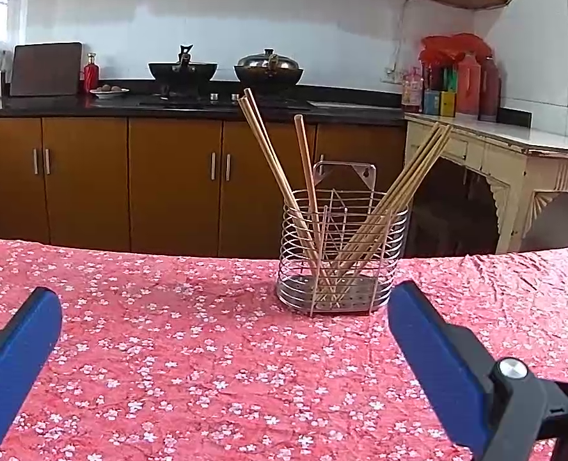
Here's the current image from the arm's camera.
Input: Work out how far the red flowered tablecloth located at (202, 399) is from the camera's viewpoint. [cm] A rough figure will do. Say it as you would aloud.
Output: Thirty-two centimetres
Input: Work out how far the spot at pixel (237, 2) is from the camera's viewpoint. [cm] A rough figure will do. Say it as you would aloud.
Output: One hundred eighty-three centimetres
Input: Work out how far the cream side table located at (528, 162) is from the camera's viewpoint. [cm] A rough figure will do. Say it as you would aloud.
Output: Eighty-eight centimetres
